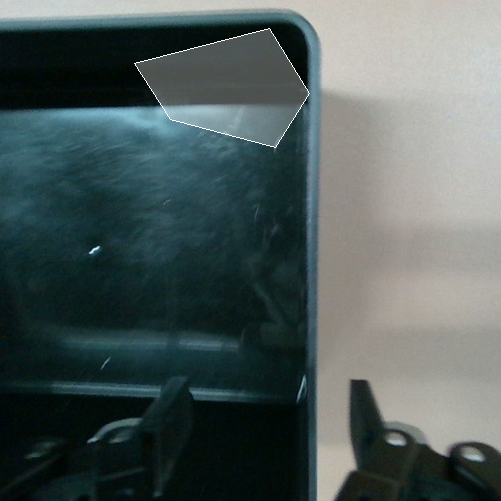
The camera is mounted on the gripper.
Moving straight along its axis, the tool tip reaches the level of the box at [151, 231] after 10.1 cm.
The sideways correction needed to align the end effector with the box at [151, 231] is 8.2 cm left.
